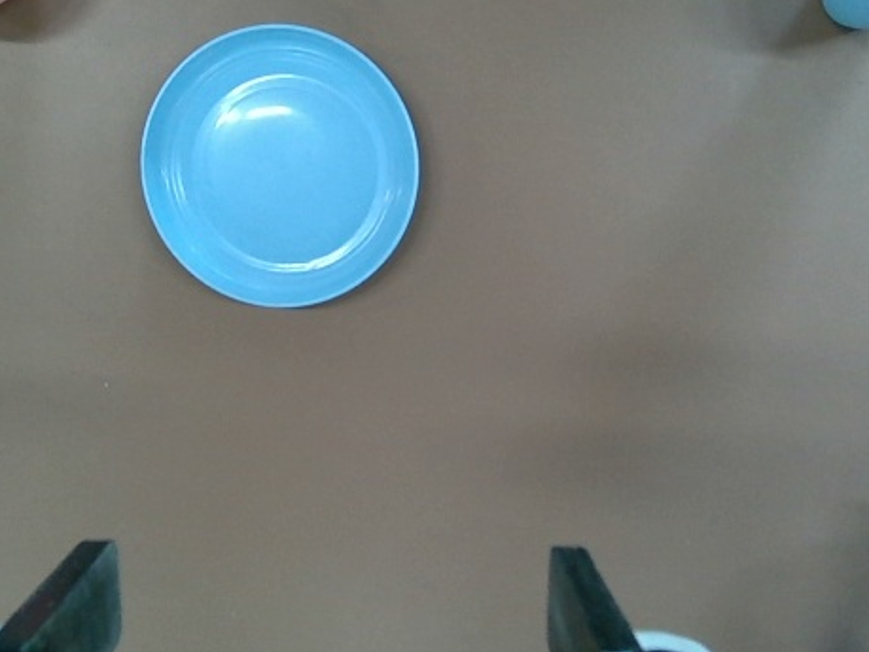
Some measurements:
Can you tell whether the blue plate is broader than 30 centimetres? (Y/N) Answer: N
What's the camera depth reading for the blue plate, in centimeters? Answer: 54.1
